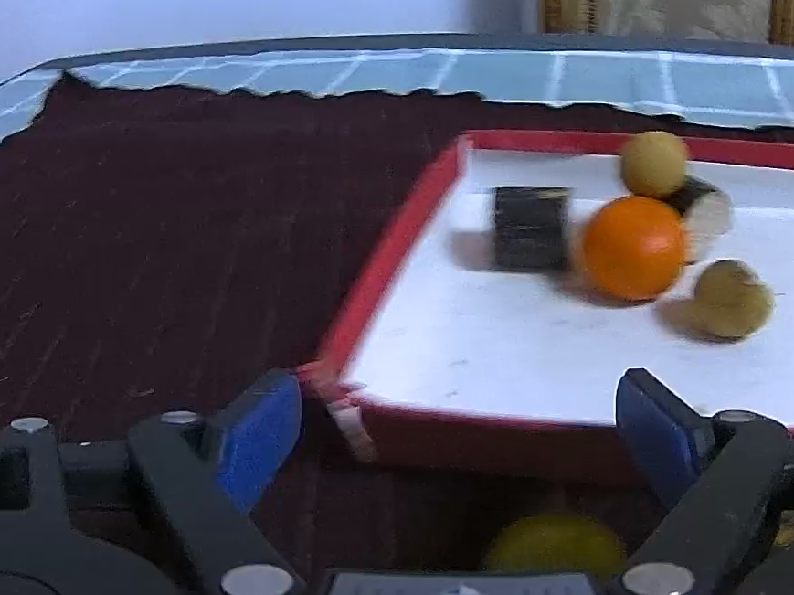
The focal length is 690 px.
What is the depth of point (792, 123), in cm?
45.0
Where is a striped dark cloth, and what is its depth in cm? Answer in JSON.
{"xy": [148, 249], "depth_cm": 32.5}
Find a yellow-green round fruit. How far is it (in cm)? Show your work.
Location: (651, 159)
Edges: (653, 131), (653, 196)
Size in the image = 196 - 131 = 65 px
True size ≈ 2.7 cm
Depth = focal length · true size / size in the image = 690 · 2.7 / 65 = 28.7 cm
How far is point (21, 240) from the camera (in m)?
0.339
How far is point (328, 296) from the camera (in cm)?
28.6
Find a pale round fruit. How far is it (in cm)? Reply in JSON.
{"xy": [732, 303], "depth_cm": 23.4}
